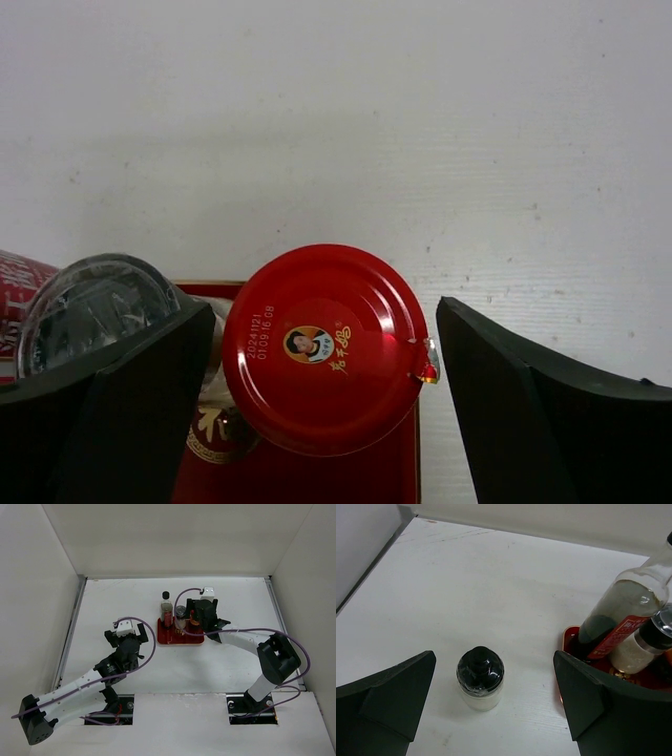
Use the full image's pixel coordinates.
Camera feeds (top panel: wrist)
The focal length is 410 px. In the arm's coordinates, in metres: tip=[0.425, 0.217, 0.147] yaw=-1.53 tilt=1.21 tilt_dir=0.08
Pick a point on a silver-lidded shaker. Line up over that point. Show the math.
Silver-lidded shaker: pixel (94, 304)
Going straight down, the gripper lands at: (324, 308)
Offset right in the picture ≈ -0.077 m
Offset up in the picture ≈ 0.000 m
Picture right, in the arm's axes = (cos(yaw), sin(yaw)) = (cos(-1.53), sin(-1.53)) = (0.041, -0.999)
Picture up, in the arm's axes = (-sin(yaw), cos(yaw)) = (0.999, 0.041)
Move = offset right × picture right + offset up × picture up = -0.077 × (0.041, -0.999) + 0.000 × (0.999, 0.041) = (-0.003, 0.077) m
New position = tip + move = (0.425, 0.217) + (-0.003, 0.077) = (0.422, 0.294) m
Distance to move = √((-0.003)² + 0.077²) = 0.077 m
Lined up before moving (within 0.02 m)? 0.077 ≥ 0.02, so no
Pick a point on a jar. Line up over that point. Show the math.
Jar: pixel (325, 346)
Going straight down, the gripper lands at: (324, 308)
Offset right in the picture ≈ 0.003 m
Offset up in the picture ≈ -0.016 m
Picture right, in the arm's axes = (cos(yaw), sin(yaw)) = (cos(-1.53), sin(-1.53)) = (0.041, -0.999)
Picture up, in the arm's axes = (-sin(yaw), cos(yaw)) = (0.999, 0.041)
Move = offset right × picture right + offset up × picture up = 0.003 × (0.041, -0.999) + (-0.016) × (0.999, 0.041) = (-0.016, -0.004) m
New position = tip + move = (0.425, 0.217) + (-0.016, -0.004) = (0.409, 0.213) m
Distance to move = √((-0.016)² + (-0.004)²) = 0.016 m
Lined up before moving (within 0.02 m)? 0.016 < 0.02, so yes
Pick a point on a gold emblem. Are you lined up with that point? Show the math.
Gold emblem: pixel (215, 447)
Going straight down, the gripper lands at: (324, 308)
Offset right in the picture ≈ -0.084 m
Offset up in the picture ≈ -0.058 m
Picture right, in the arm's axes = (cos(yaw), sin(yaw)) = (cos(-1.53), sin(-1.53)) = (0.041, -0.999)
Picture up, in the arm's axes = (-sin(yaw), cos(yaw)) = (0.999, 0.041)
Move = offset right × picture right + offset up × picture up = -0.084 × (0.041, -0.999) + (-0.058) × (0.999, 0.041) = (-0.061, 0.082) m
New position = tip + move = (0.425, 0.217) + (-0.061, 0.082) = (0.364, 0.299) m
Distance to move = √((-0.061)² + 0.082²) = 0.102 m
Lined up (within 0.02 m)? 0.102 ≥ 0.02, so no
